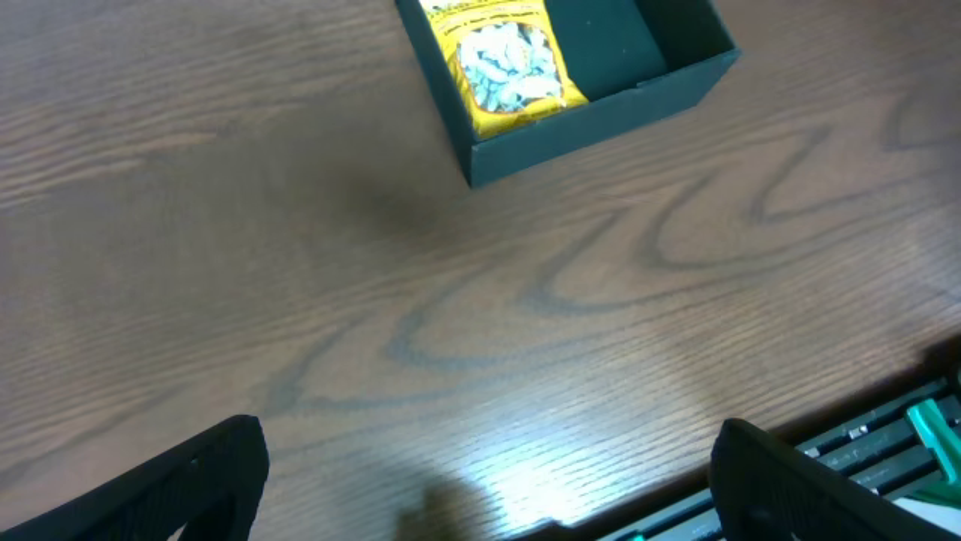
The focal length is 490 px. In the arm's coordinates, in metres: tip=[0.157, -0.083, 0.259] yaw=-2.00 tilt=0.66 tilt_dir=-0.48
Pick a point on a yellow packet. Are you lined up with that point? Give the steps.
Yellow packet: pixel (491, 32)
Spot straight below the gripper: (468, 390)
Error right in the image ≈ 0.013 m
Error up in the image ≈ 0.269 m
Image right, in the arm's axes = (cos(yaw), sin(yaw)) = (cos(-2.00), sin(-2.00)) = (-0.416, -0.909)
Image up, in the arm's axes = (-sin(yaw), cos(yaw)) = (0.909, -0.416)
Move = error right · image right + error up · image up = 0.013 · (-0.416, -0.909) + 0.269 · (0.909, -0.416) = (0.239, -0.124) m
New position = tip + move = (0.157, -0.083) + (0.239, -0.124) = (0.396, -0.207) m
Length of the move = √(0.239² + (-0.124)²) = 0.269 m
Lined up (within 0.02 m)? 0.269 ≥ 0.02, so no
